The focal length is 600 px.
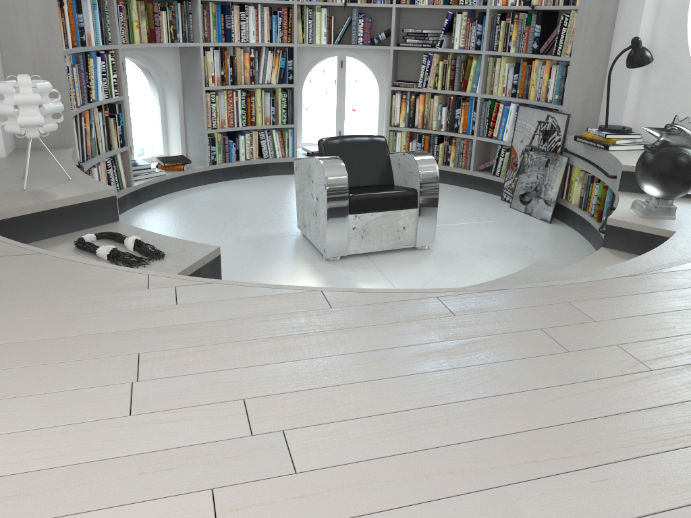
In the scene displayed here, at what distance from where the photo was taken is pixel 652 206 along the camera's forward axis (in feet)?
11.0

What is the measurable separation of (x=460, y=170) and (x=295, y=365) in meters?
4.63

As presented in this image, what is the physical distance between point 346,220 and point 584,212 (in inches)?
76.8

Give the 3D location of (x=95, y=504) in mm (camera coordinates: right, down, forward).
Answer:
(-440, 465, 1053)

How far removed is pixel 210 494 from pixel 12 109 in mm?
2339

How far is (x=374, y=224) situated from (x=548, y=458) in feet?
9.36

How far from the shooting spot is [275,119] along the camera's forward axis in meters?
5.94

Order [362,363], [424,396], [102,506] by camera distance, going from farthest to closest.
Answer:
1. [362,363]
2. [424,396]
3. [102,506]

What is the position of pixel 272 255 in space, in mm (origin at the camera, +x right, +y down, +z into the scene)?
(-489, 101, 4035)

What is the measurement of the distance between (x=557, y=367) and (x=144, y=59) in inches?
195

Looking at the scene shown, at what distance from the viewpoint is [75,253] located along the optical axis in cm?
260

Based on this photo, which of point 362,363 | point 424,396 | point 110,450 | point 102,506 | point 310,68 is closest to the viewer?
point 102,506

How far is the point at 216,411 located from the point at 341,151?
316 cm

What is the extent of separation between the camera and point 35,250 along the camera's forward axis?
216cm

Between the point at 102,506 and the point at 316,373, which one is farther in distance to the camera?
the point at 316,373

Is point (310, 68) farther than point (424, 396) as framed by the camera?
Yes

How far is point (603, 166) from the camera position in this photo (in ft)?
14.0

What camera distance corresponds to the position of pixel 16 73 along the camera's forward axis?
362 centimetres

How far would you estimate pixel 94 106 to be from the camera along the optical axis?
4364mm

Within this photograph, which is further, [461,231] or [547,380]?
[461,231]

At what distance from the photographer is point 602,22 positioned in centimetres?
462

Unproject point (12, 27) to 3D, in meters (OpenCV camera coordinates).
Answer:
(-1.97, -1.26, 3.54)

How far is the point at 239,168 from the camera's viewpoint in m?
5.89
